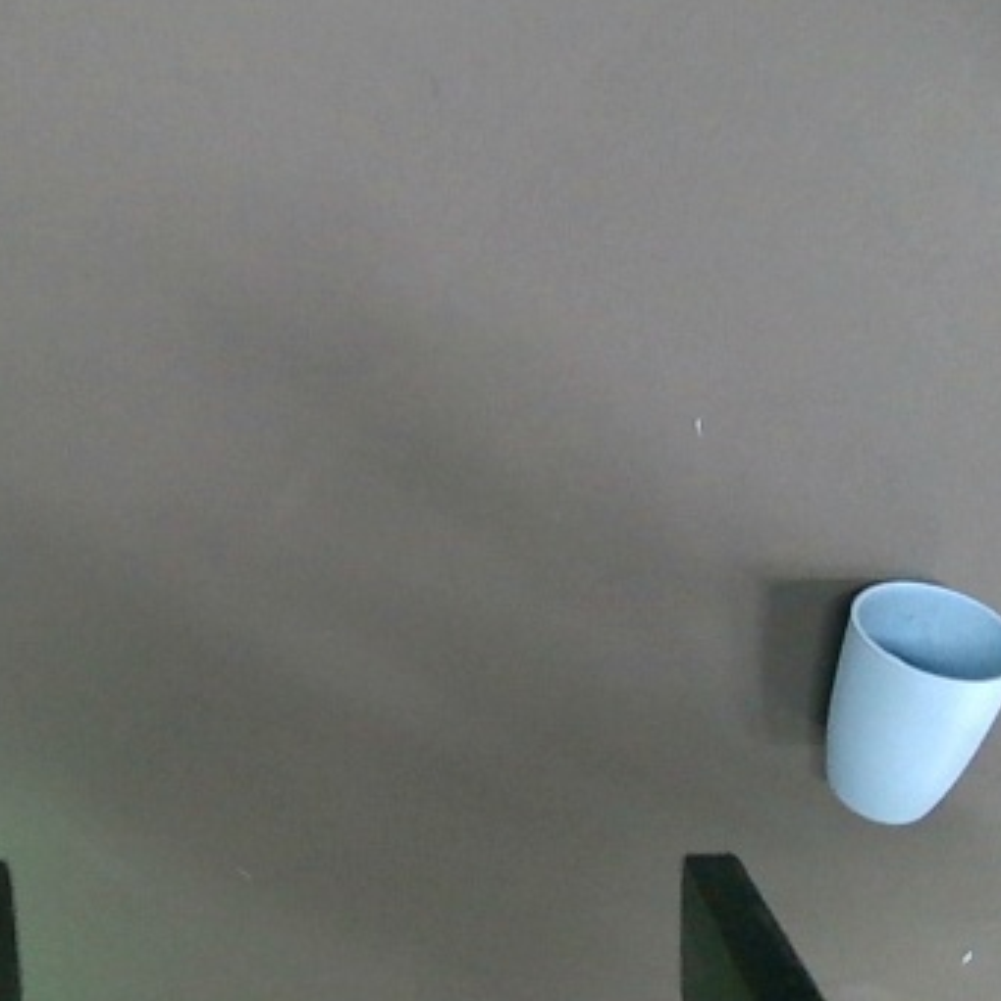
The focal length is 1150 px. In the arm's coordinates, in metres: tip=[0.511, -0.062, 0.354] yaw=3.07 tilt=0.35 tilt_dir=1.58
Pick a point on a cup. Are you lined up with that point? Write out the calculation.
Cup: at (890, 719)
Going straight down, the gripper lands at: (371, 290)
Gap right in the picture ~ 0.236 m
Gap up in the picture ~ -0.199 m
Picture right, in the arm's axes = (cos(yaw), sin(yaw)) = (cos(3.07), sin(3.07)) = (-0.997, 0.072)
Picture up, in the arm's axes = (-sin(yaw), cos(yaw)) = (-0.072, -0.997)
Move = gap right * picture right + gap up * picture up = 0.236 * (-0.997, 0.072) + (-0.199) * (-0.072, -0.997) = (-0.221, 0.215) m
New position = tip + move = (0.511, -0.062) + (-0.221, 0.215) = (0.290, 0.153) m
Distance to move = sqrt((-0.221)**2 + 0.215**2) = 0.308 m
Lined up (within 0.02 m)? 0.308 >= 0.02, so no
